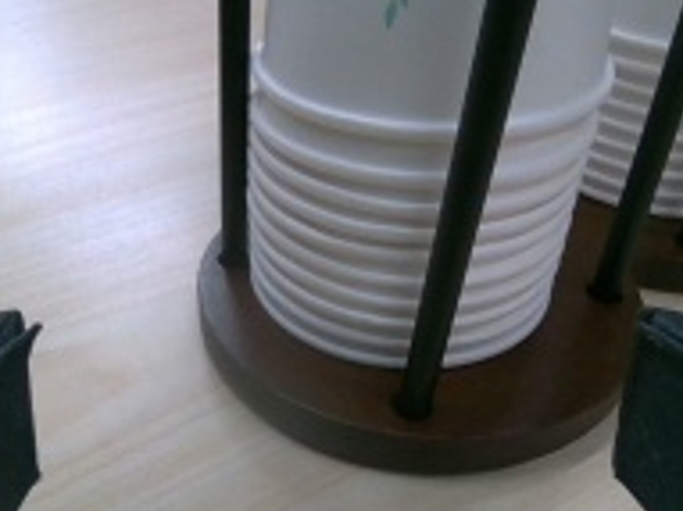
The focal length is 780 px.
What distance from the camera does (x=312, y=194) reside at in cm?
15.0

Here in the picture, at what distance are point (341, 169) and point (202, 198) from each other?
0.357ft

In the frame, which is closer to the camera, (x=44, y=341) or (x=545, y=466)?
(x=545, y=466)

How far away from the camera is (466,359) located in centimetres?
16.7

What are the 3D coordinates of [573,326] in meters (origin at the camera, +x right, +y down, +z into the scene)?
(0.052, 0.016, 0.183)

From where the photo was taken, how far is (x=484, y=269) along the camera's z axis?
15.5 centimetres

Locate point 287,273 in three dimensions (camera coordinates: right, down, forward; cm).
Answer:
(-1.2, 0.4, 16.6)

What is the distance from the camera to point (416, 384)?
0.492ft

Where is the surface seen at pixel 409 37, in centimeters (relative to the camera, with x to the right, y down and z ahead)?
(1.1, -3.6, 13.1)

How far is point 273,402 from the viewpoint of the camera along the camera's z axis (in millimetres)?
161

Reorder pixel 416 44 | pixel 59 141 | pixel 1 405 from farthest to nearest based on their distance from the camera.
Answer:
pixel 59 141 → pixel 416 44 → pixel 1 405

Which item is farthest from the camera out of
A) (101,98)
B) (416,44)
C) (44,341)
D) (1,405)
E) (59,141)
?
(101,98)

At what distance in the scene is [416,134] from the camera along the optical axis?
0.137m

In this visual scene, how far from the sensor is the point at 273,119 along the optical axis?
154mm

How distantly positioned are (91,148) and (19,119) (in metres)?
0.039

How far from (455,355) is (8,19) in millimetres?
314

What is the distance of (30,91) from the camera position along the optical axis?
30.6 centimetres

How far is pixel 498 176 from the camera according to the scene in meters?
0.143

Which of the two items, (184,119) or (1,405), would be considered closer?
(1,405)

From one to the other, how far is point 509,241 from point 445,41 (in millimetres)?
43

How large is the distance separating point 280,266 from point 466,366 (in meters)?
0.045

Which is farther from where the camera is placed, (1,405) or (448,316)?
(448,316)

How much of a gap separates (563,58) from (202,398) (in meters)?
0.101
